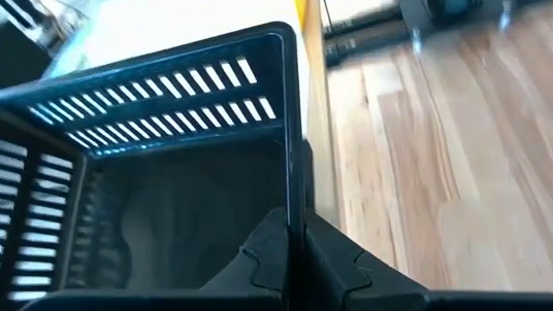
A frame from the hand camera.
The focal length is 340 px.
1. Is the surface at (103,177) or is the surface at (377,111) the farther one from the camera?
The surface at (377,111).
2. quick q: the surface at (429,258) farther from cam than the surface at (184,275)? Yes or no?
Yes.
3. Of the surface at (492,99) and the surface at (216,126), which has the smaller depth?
The surface at (216,126).
